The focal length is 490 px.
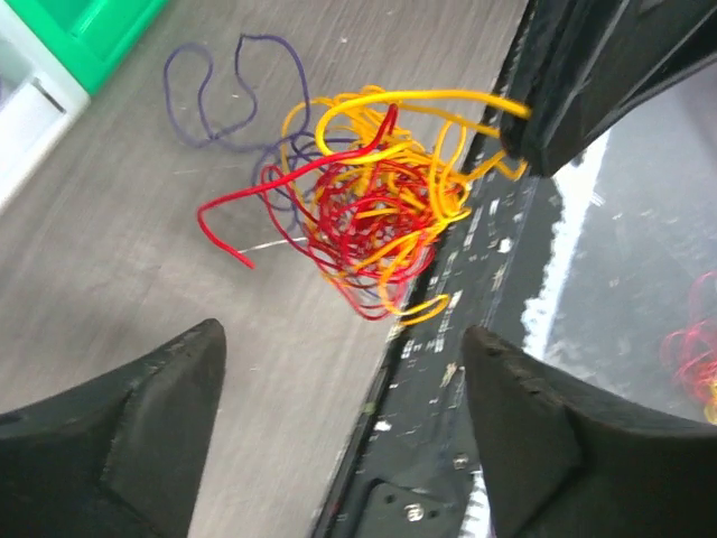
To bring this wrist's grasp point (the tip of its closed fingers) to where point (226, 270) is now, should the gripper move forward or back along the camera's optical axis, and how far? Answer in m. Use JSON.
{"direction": "forward", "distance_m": 0.152}

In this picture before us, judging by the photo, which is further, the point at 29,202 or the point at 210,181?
the point at 210,181

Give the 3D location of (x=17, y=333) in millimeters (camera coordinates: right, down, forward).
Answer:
(-180, 34, 249)

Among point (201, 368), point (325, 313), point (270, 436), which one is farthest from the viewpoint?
point (325, 313)

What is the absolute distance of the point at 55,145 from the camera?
0.861ft

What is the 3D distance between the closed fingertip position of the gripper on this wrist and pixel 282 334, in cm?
17.4

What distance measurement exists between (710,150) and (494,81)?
319mm

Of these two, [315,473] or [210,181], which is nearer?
[210,181]

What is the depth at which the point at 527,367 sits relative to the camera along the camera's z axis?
10.3 cm

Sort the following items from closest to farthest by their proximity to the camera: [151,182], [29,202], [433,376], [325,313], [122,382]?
[122,382] < [29,202] < [151,182] < [325,313] < [433,376]

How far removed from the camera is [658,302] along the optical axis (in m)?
0.490

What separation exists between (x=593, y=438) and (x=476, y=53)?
1.307 feet

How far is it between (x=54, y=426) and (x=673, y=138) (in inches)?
24.28

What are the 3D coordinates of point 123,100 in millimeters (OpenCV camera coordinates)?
(-137, -99, 280)

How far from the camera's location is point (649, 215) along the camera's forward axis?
49.4 centimetres

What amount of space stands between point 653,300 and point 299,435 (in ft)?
1.258

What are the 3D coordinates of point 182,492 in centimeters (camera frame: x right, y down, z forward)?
(-4.1, 5.1, 11.0)

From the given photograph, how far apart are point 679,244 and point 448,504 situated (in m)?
0.372

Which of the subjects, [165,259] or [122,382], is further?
[165,259]

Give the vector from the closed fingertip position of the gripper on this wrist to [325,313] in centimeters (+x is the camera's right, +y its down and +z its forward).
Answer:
(-1.7, 1.1, 18.1)

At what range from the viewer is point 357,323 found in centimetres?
34.1

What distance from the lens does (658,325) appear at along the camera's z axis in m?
0.487

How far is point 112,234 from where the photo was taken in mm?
273

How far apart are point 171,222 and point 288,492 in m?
0.186

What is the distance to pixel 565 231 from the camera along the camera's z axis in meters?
0.437

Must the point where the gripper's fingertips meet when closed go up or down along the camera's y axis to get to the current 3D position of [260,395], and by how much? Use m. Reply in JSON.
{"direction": "down", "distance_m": 0.061}

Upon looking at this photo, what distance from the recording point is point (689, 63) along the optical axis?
4.41 inches
